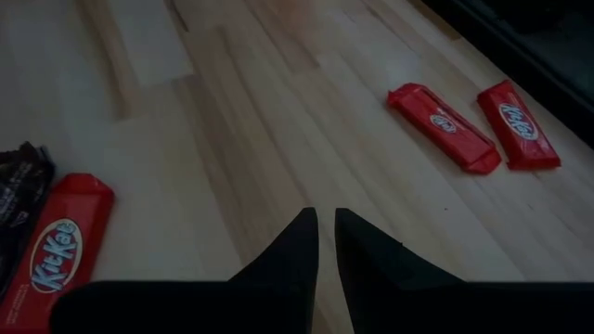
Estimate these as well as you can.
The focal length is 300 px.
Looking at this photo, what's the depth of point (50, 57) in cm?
22.9 cm.
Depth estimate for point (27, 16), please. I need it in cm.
25.0 cm.
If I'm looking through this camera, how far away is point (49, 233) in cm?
15.3 cm.
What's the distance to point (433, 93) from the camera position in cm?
24.9 cm.
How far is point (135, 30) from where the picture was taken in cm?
25.4 cm.
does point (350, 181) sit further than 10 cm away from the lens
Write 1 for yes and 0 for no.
1
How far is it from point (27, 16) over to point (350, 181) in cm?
29.8 cm.
